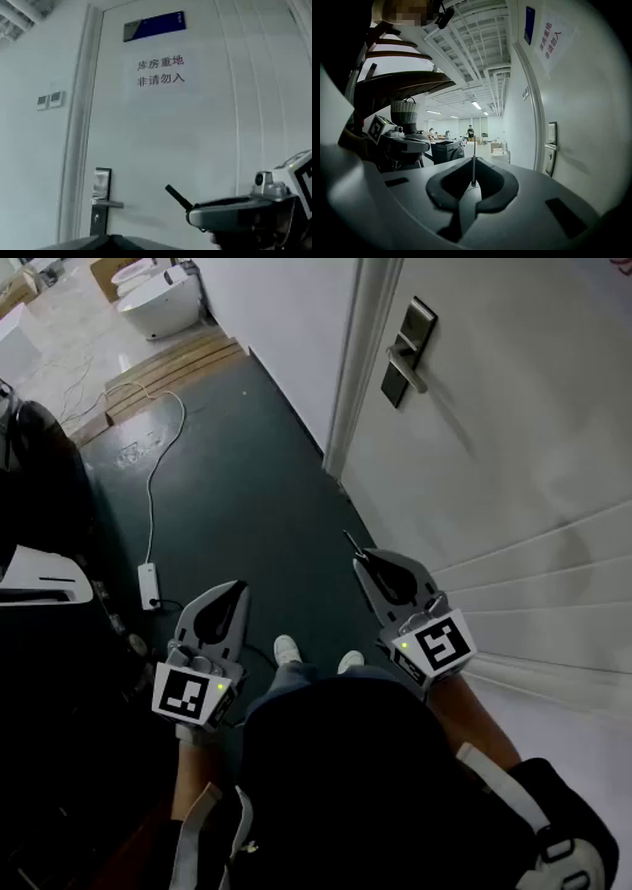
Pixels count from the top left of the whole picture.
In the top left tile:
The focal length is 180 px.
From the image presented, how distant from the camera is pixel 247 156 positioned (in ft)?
1.824

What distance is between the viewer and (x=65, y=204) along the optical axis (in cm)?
62.3

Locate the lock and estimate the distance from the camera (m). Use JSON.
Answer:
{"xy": [101, 196], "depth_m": 0.615}

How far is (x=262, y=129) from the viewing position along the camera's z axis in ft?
1.863

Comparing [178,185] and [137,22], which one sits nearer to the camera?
[178,185]

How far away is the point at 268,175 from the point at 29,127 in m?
1.054

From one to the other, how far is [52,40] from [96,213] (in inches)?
43.65

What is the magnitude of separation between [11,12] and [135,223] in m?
1.671

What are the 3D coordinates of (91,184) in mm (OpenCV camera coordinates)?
(-255, 240, 653)

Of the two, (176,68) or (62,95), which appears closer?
(176,68)

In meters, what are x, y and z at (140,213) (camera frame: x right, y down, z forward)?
(-0.043, 0.311, 0.577)

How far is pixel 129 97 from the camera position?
2.360 feet

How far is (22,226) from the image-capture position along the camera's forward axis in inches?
26.05

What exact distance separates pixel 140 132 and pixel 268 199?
0.513 metres

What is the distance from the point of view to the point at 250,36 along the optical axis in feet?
2.196

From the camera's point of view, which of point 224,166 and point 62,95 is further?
point 62,95

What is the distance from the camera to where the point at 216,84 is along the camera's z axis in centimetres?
64.7

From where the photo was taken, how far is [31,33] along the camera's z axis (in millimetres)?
1130
